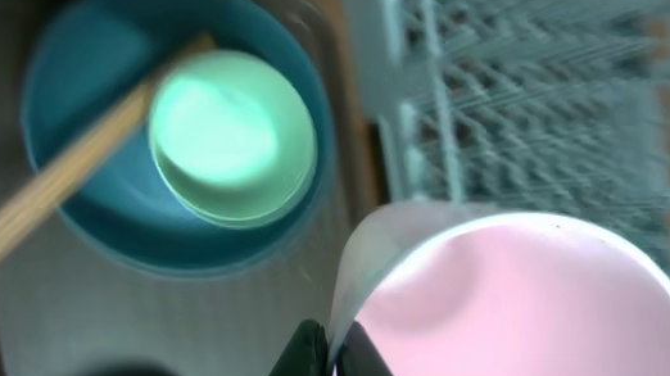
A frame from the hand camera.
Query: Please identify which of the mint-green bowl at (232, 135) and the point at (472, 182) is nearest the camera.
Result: the mint-green bowl at (232, 135)
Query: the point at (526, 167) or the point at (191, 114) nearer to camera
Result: the point at (191, 114)
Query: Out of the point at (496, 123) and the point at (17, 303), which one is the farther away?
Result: the point at (496, 123)
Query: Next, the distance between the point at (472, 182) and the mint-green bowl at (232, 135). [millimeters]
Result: roughly 278 mm
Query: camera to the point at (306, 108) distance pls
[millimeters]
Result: roughly 337 mm
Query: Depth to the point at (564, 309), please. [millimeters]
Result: roughly 126 mm
